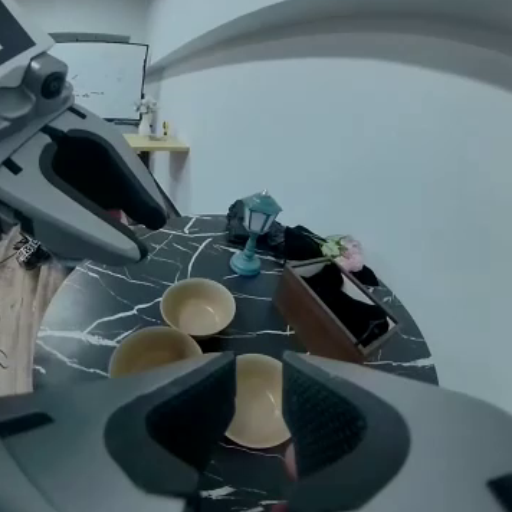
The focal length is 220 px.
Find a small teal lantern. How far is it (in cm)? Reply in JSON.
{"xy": [262, 209], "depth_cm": 40.4}
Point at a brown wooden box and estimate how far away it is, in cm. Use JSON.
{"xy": [320, 330], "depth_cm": 32.6}
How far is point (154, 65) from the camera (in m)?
1.805
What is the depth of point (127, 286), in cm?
37.5
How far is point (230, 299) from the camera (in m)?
0.353
